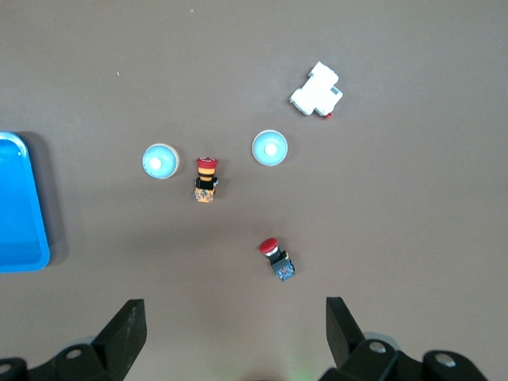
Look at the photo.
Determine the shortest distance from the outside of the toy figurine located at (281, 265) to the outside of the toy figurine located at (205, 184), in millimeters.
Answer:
126
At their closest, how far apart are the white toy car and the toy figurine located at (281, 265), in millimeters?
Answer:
233
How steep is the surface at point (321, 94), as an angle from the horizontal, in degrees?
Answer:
1
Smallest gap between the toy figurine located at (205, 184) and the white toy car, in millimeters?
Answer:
162
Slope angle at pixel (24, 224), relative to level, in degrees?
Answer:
1
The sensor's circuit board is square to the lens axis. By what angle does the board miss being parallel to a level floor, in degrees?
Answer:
12
